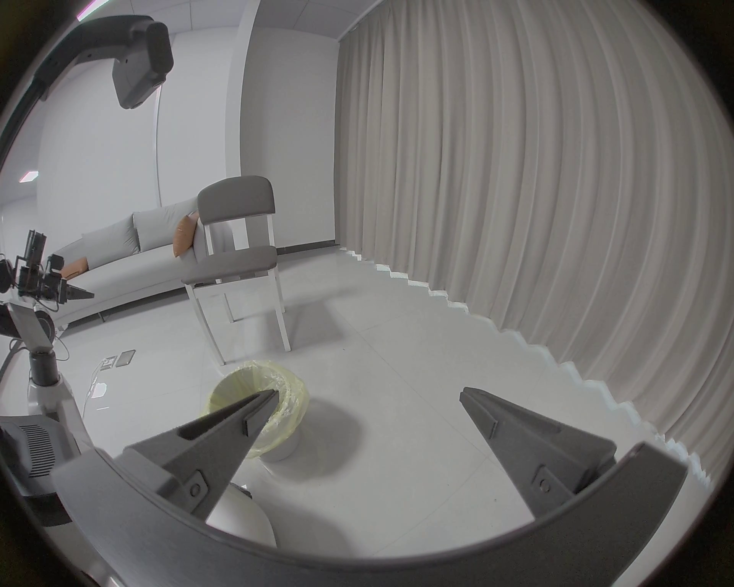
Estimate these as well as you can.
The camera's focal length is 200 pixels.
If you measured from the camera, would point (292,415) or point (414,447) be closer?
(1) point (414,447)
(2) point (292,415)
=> 2
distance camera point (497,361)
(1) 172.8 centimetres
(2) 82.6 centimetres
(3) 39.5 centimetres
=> 2
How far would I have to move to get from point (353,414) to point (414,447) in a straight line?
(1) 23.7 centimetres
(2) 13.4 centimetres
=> 1
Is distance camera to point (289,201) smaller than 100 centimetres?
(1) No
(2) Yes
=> 1
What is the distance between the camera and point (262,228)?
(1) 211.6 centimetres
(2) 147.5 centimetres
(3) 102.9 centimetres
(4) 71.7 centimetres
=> 1
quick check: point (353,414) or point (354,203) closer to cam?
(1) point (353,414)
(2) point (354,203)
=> 1
